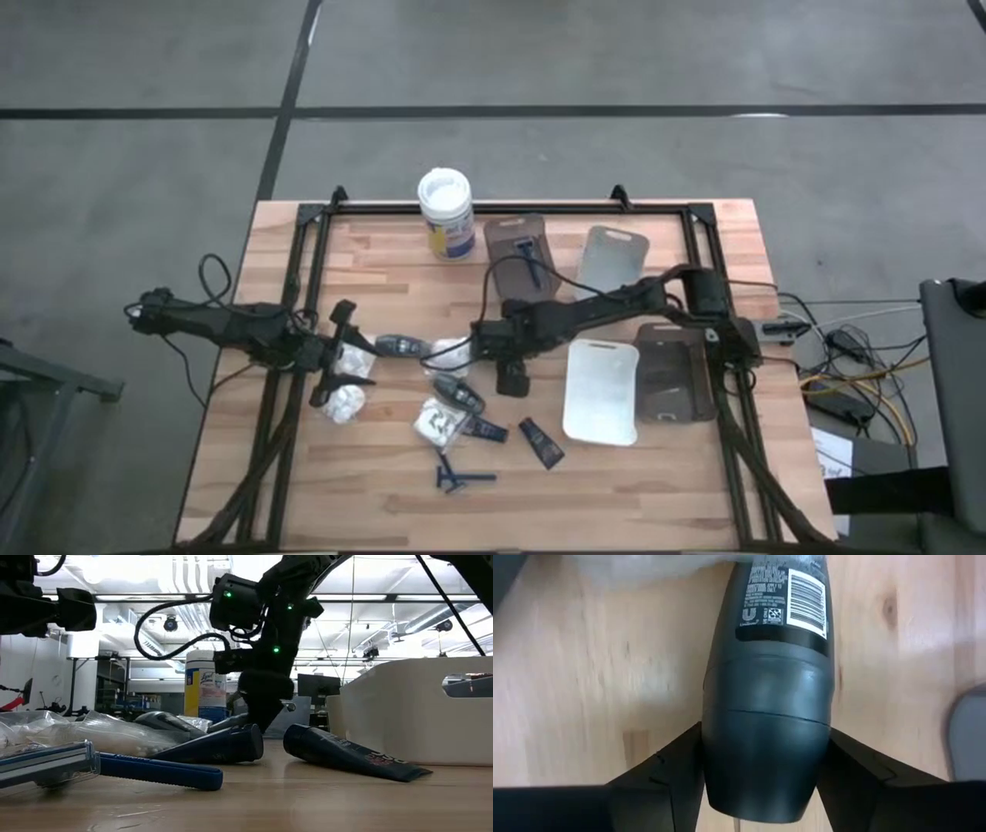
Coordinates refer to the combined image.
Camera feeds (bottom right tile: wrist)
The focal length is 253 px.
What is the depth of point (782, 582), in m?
0.07
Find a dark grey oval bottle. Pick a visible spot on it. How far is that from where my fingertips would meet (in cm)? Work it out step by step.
Where the fingertips would meet: at (762, 734), depth ≈ 10.9 cm
Dark grey oval bottle: at (766, 670), depth ≈ 7.1 cm
Ahead = object depth − fingertip depth = 7.1 − 10.9 = -3.8 cm
Right of the fingertips ≈ -0.2 cm
Down from the fingertips ≈ -2.4 cm
Total distance = √(ahead² + right² + down²) = √((-3.8)² + (-0.2)² + (-2.4)²) = 4.5 cm
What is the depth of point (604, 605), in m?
0.10
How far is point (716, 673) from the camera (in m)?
0.08
